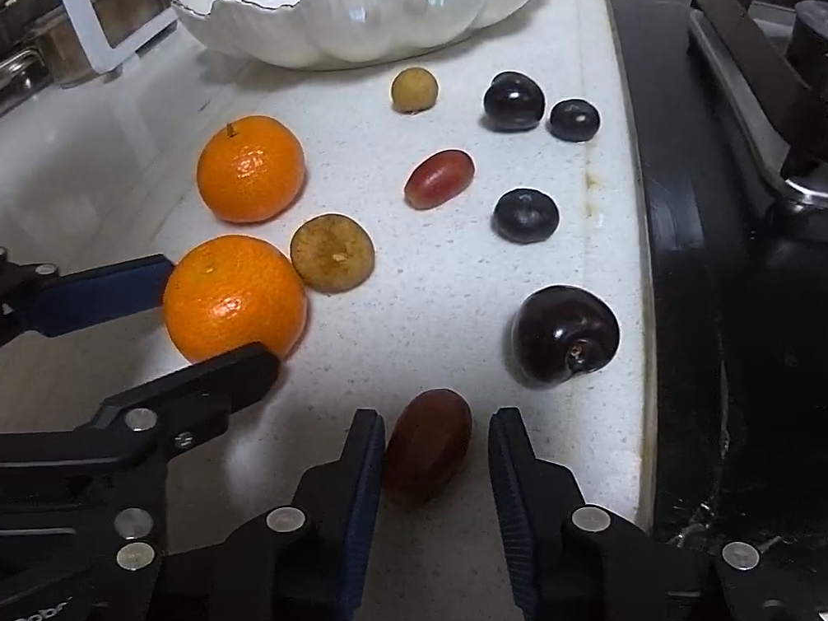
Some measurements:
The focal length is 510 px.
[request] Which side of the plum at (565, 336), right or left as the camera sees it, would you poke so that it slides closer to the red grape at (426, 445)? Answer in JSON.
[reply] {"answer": "right"}
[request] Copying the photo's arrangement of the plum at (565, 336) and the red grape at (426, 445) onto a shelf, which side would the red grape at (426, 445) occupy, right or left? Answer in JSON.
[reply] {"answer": "left"}
